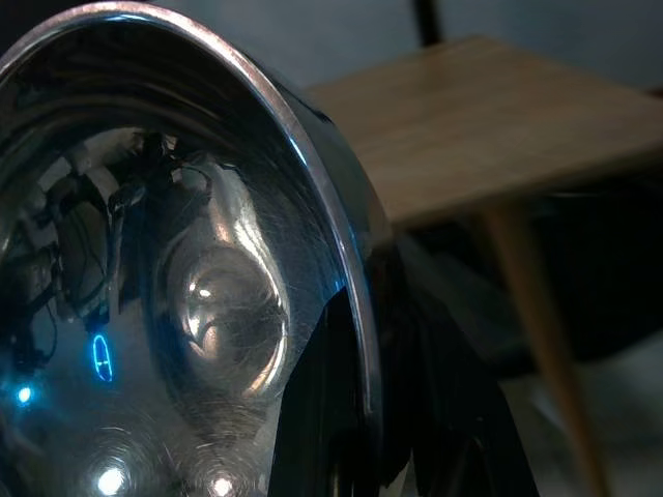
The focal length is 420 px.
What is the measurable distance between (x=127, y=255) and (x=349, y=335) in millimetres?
107

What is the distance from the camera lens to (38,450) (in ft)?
0.495

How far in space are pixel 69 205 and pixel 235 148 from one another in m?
0.073

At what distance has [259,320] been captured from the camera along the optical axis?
131 mm

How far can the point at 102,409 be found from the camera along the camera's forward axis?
151 millimetres

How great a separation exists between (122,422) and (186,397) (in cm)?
2.8

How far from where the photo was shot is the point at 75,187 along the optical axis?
14.8cm

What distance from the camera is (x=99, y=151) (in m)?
0.142

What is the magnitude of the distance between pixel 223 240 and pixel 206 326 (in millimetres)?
30

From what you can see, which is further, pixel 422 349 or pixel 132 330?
pixel 132 330

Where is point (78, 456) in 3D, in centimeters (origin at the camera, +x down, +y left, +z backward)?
(7.7, 8.9, -14.8)

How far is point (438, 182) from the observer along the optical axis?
377mm

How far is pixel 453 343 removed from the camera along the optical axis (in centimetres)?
7.5

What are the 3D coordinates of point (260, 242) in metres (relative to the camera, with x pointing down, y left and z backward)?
(0.000, 0.021, -0.128)

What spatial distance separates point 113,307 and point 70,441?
0.164 ft

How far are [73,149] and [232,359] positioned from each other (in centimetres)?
8.9

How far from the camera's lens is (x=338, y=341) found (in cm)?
7.4

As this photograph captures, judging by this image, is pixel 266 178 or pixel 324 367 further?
pixel 266 178

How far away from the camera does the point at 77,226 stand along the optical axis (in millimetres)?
151

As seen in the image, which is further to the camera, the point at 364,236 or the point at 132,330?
the point at 132,330

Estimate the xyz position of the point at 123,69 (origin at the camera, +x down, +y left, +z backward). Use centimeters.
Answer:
(-4.7, 5.6, -11.4)
